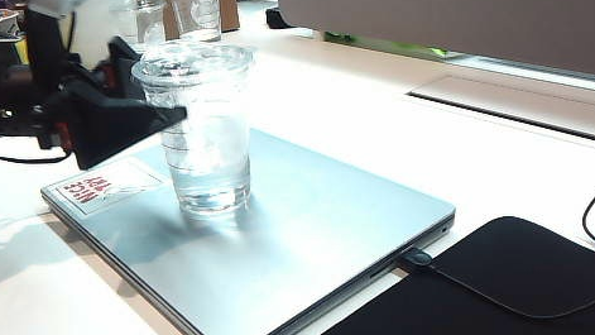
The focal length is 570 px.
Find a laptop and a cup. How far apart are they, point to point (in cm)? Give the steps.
Laptop: at (240, 281), depth: about 39.1 cm
Cup: at (201, 79), depth: about 41.0 cm
Gap across the image: about 14.4 cm
Depth gap = 41.0 - 39.1 = 1.9 cm
Distance = sqrt(gap across the image^2 + depth gap^2) = sqrt(14.4^2 + 1.9^2) = 14.5 cm
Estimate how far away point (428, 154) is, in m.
0.575
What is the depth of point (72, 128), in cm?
41.4
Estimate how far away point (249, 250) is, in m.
0.421
